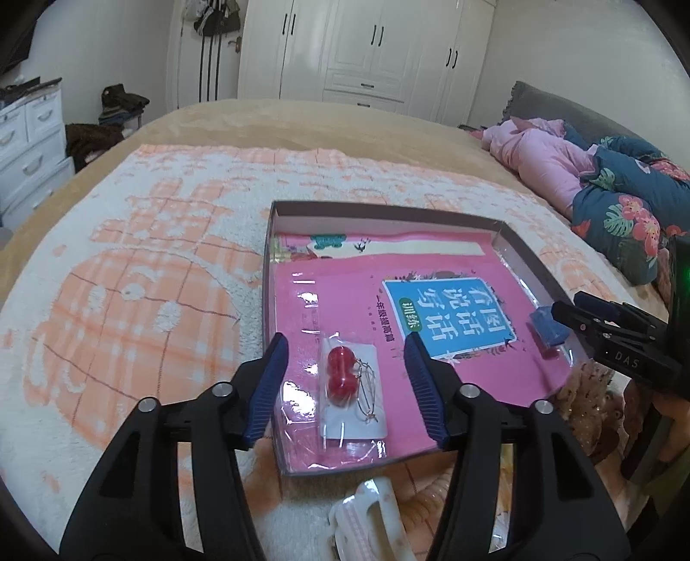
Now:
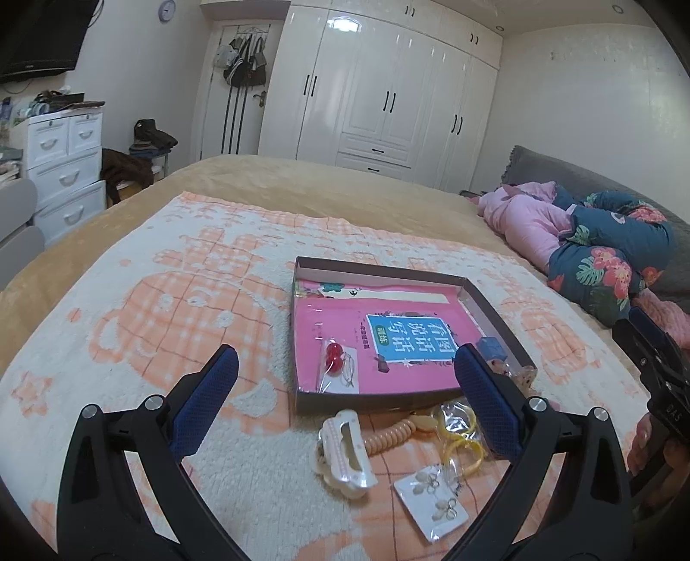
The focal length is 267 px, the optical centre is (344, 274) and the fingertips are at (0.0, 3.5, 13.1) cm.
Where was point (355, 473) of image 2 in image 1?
out of view
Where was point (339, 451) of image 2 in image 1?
[369, 558]
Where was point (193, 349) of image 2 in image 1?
[127, 376]
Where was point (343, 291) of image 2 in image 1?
[345, 245]
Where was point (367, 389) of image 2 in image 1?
[398, 422]
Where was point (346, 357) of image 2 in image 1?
[361, 369]
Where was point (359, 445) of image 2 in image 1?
[398, 540]
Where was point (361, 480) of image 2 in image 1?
out of view
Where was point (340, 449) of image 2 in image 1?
[370, 550]
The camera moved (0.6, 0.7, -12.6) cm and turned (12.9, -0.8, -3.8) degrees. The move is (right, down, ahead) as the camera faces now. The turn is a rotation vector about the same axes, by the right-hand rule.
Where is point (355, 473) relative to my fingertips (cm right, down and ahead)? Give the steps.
Same point in image 1: out of view, so can't triangulate
Estimated depth ≈ 14.7 cm
Right of the camera ≈ 0.7 cm
Down from the camera ≈ 13.8 cm
Offset = (right, down, depth) - fingertips = (0.7, 13.8, 14.7) - (0.0, 3.5, 13.1) = (0.7, 10.3, 1.6) cm
Would closing now pinch that exact spot? no
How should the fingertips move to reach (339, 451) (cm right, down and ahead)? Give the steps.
Same point in image 1: (369, 558)
Lens distortion: too large to triangulate
Estimated depth ≈ 16.3 cm
Right of the camera ≈ -0.4 cm
Down from the camera ≈ 12.9 cm
Offset = (right, down, depth) - fingertips = (-0.4, 12.9, 16.3) - (0.0, 3.5, 13.1) = (-0.4, 9.4, 3.2) cm
Would closing now pinch that exact spot? no
